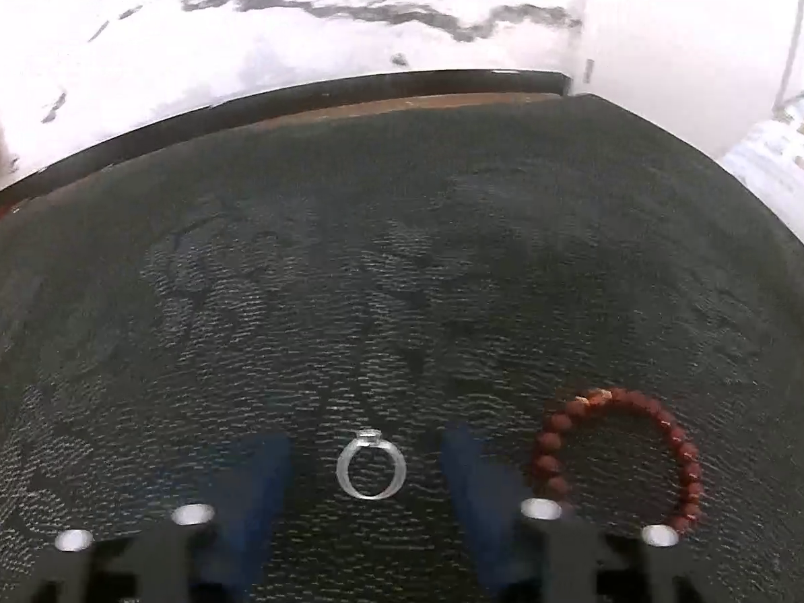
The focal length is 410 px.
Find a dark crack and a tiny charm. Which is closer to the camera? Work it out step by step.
Dark crack: pixel (394, 14), depth ≈ 110.3 cm
Tiny charm: pixel (368, 436), depth ≈ 12.7 cm
Depths: 12.7 < 110.3
Closer to the camera: tiny charm
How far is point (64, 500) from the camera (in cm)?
11.1
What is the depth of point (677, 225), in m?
0.191
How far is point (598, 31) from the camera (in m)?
1.066
